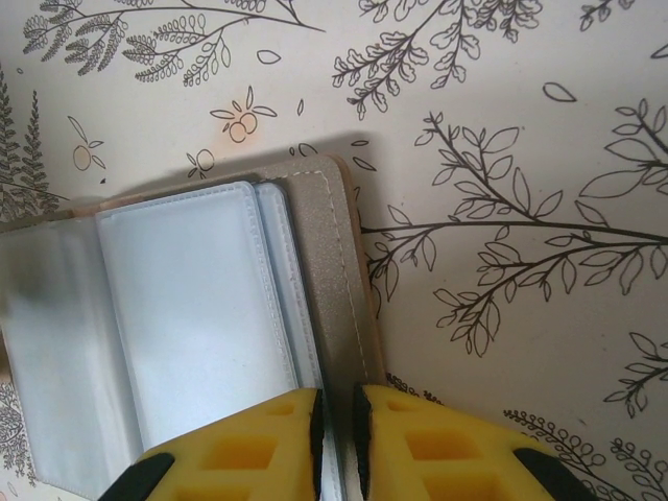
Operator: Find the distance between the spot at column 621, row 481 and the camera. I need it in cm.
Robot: About 7.4 cm.
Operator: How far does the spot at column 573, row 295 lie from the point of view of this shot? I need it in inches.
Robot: I'd estimate 2.9 in.
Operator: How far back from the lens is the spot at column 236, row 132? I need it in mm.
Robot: 100 mm.
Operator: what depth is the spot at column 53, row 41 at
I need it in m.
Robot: The spot at column 53, row 41 sits about 0.125 m away.
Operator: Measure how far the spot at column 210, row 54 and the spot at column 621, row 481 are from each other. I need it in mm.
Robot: That's roughly 126 mm.
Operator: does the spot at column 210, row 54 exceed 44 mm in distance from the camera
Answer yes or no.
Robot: yes
